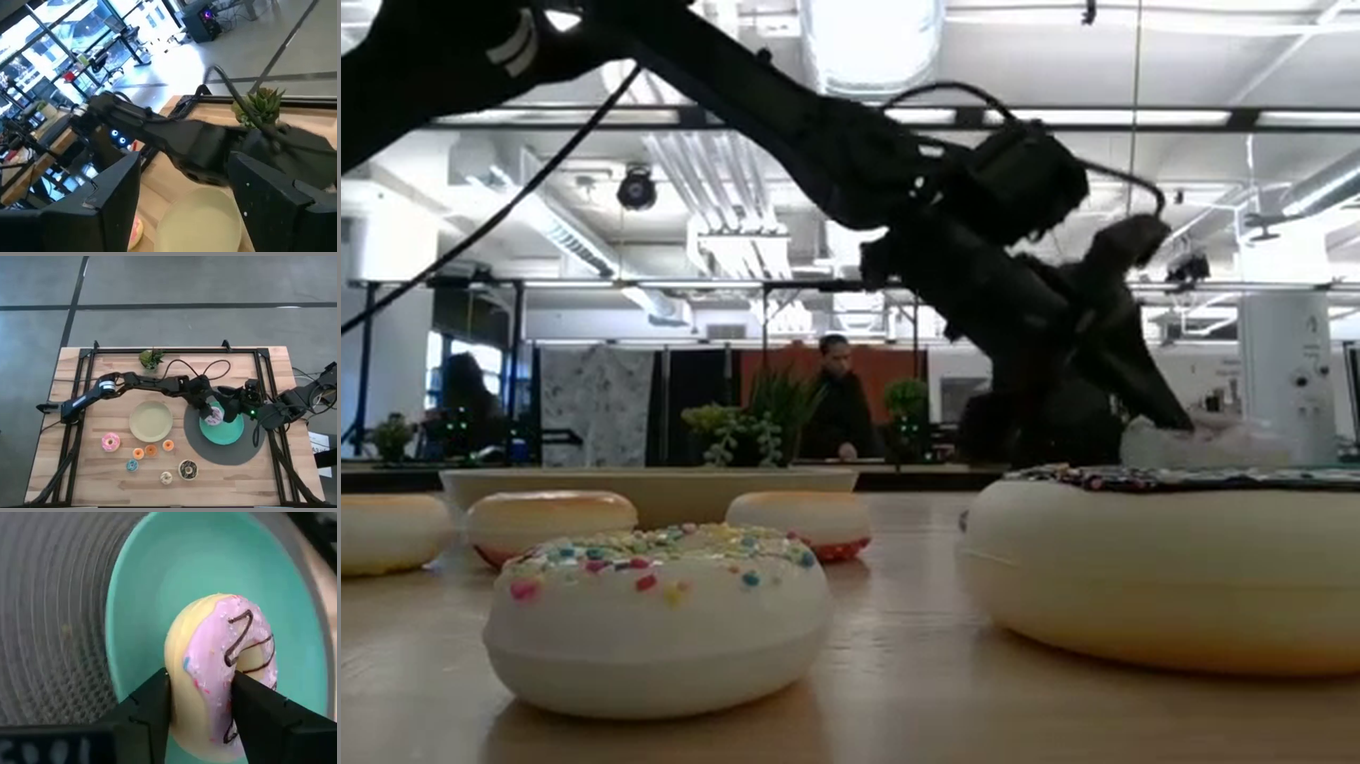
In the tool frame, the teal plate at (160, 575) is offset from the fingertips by 1.0 inches to the left, 1.7 inches up and 2.4 inches forward.
